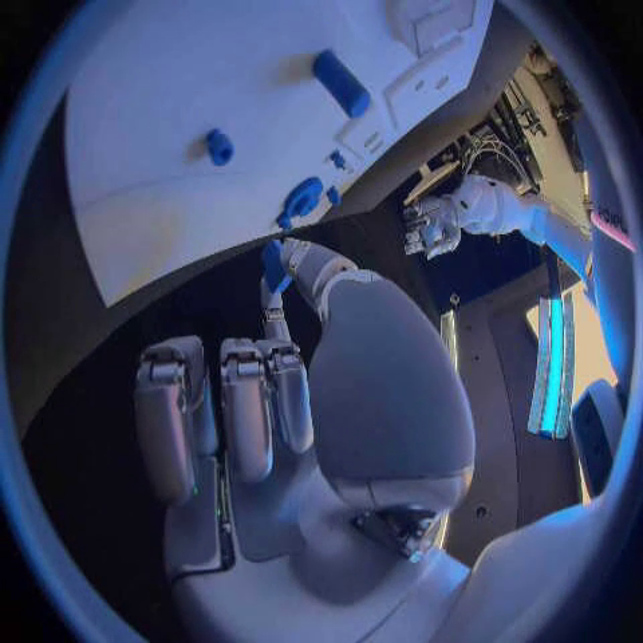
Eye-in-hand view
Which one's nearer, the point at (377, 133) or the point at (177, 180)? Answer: the point at (177, 180)
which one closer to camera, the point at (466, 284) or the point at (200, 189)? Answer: the point at (200, 189)
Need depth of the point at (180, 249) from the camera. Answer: approximately 14.1 cm
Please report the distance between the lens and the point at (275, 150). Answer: approximately 12.0 cm
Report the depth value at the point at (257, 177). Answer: approximately 13.8 cm
